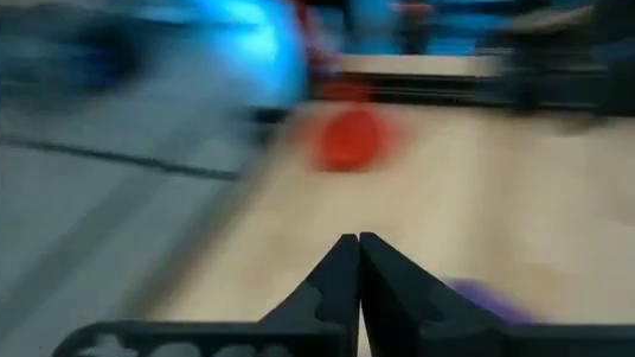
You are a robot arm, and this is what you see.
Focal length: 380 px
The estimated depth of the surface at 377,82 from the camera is 0.698 meters.
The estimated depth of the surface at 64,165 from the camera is 2.552 meters.
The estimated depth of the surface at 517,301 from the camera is 0.362 meters.
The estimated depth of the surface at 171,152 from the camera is 2.458 meters.
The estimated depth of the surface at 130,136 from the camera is 2.647 meters.
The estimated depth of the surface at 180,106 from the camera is 2.853 meters.
